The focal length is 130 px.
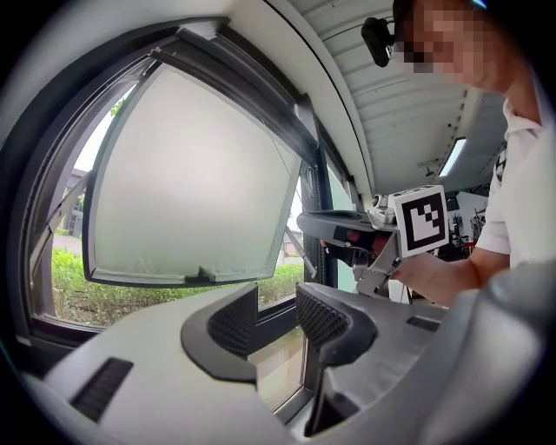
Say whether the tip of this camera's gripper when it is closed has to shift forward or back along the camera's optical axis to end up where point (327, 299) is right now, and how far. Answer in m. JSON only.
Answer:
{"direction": "back", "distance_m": 0.039}

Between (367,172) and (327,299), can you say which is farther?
(367,172)

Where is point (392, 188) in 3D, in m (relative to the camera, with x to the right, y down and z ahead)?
(3.089, -0.881, 2.782)

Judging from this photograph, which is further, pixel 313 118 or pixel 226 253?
pixel 313 118

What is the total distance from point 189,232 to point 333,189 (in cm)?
116.9

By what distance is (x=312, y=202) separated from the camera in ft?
2.166

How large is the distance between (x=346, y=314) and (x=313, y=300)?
0.098ft

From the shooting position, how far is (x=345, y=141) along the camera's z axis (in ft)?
4.630

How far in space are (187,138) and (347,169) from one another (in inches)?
90.75

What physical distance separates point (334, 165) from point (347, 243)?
180.7 centimetres

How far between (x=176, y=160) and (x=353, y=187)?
97.83 inches

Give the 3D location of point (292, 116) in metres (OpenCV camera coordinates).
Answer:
(0.075, -0.496, 0.520)

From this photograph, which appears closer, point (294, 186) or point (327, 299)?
point (327, 299)

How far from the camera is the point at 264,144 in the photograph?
59.1cm

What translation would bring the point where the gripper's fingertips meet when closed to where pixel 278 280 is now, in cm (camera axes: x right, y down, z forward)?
(0.3, 28.6, 60.1)

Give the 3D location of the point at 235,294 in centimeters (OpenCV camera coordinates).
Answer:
(-2.9, 5.3, 8.5)

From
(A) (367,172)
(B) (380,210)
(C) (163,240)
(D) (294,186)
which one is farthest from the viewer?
(A) (367,172)

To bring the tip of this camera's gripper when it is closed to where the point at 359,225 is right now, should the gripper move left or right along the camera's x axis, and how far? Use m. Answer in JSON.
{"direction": "right", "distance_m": 0.090}

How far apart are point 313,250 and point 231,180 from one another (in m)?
0.488

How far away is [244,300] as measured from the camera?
3.42 inches

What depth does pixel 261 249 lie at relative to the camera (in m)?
0.694

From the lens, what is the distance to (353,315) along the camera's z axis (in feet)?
0.167

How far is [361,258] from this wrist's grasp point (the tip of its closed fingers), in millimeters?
133

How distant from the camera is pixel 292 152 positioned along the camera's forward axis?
0.738 m

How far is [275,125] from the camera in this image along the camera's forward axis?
55.7 centimetres

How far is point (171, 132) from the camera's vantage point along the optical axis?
1.022 ft

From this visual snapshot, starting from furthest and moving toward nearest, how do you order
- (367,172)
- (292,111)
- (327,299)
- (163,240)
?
(367,172)
(292,111)
(163,240)
(327,299)
